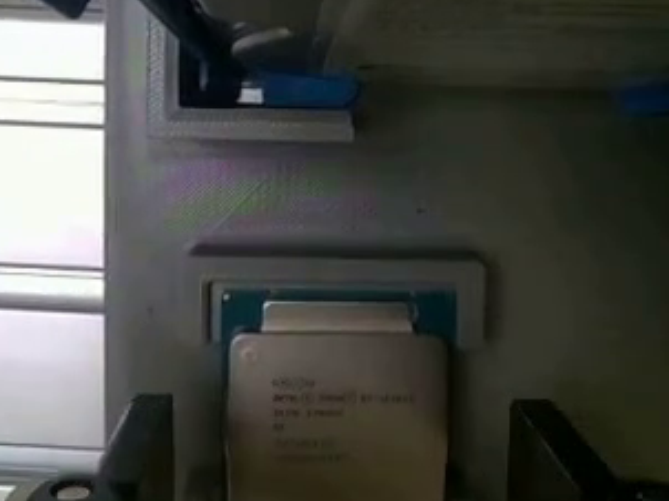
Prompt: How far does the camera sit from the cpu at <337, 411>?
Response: 17.0 cm

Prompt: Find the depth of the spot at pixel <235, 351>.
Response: 16.8 cm

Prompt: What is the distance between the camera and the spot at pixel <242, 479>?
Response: 17.2 cm

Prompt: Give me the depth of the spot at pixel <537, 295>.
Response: 18.2 cm

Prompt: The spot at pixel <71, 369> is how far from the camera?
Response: 18.6 cm

